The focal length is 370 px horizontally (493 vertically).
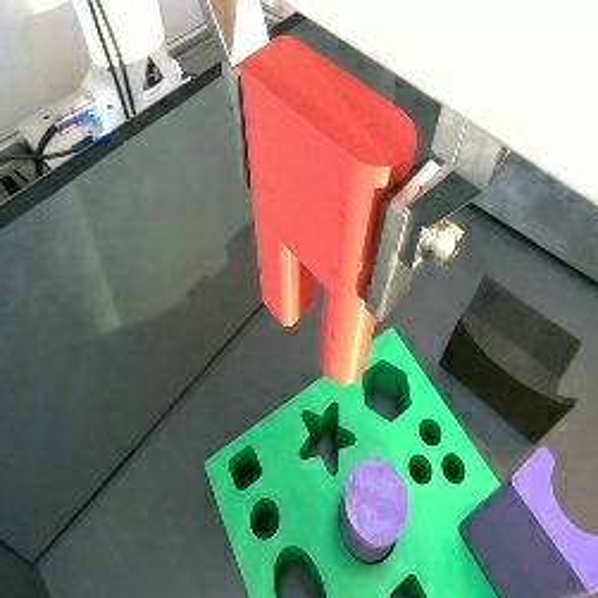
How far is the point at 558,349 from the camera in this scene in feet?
1.455

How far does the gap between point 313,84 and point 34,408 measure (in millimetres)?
363

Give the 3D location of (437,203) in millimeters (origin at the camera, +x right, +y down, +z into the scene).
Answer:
(38, -20, 103)

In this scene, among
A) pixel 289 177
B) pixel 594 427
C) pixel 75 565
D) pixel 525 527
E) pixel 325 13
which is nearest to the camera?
pixel 325 13

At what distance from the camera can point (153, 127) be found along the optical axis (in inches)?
16.20

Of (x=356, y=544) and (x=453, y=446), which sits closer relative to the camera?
(x=356, y=544)

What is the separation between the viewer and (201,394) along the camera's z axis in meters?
0.440

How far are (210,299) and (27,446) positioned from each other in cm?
21.2

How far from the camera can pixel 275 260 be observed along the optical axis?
17.7cm

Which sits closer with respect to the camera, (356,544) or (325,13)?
(325,13)

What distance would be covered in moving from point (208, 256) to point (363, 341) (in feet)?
1.038

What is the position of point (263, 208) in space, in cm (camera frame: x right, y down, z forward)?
(-1.6, -3.0, 16.3)

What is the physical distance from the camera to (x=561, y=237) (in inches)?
20.87

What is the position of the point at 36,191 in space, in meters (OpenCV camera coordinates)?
(-0.252, -0.078, 0.352)

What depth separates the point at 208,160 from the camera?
0.448m

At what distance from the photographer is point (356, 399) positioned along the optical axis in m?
0.384

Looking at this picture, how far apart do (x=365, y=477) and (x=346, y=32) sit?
0.873 feet

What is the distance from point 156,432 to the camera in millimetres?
417

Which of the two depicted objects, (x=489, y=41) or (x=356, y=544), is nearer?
(x=489, y=41)

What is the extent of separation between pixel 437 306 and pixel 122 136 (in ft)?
1.364

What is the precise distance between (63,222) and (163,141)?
0.123 m

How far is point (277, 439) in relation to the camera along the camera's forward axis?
36.3 centimetres

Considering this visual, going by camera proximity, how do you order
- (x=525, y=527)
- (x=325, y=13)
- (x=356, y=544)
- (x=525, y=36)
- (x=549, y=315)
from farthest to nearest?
1. (x=549, y=315)
2. (x=356, y=544)
3. (x=525, y=527)
4. (x=325, y=13)
5. (x=525, y=36)
